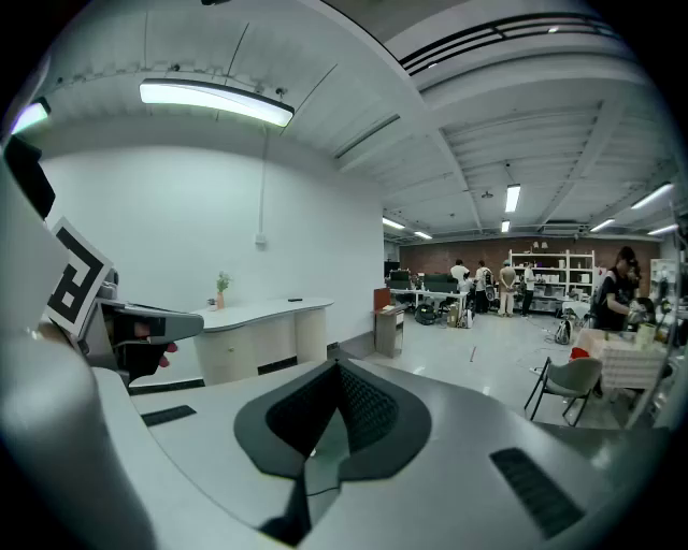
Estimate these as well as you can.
[request] Am I right that the spot at <471, 374> is closer to the camera than the spot at <431, 182>, or not?
Options: No | Yes
[reply] Yes
[request] Okay, the spot at <395, 343> versus the spot at <255, 177>: which one's closer to the camera?
Options: the spot at <255, 177> | the spot at <395, 343>
[reply] the spot at <255, 177>
[request] Is the spot at <278, 159> more in the foreground than the spot at <215, 318>?
Options: Yes | No
[reply] No
[request] Distance of the spot at <404, 185> from the lens?
Options: 59 cm | 122 cm | 254 cm
[reply] 254 cm
[request] Give an estimate of the distance between the spot at <395, 343> and the spot at <471, 374>.
Options: 107 cm | 194 cm
[reply] 107 cm
[request] Distance of the spot at <404, 185> relative to the spot at <215, 318>?
Options: 316 cm | 152 cm | 35 cm | 73 cm
[reply] 316 cm
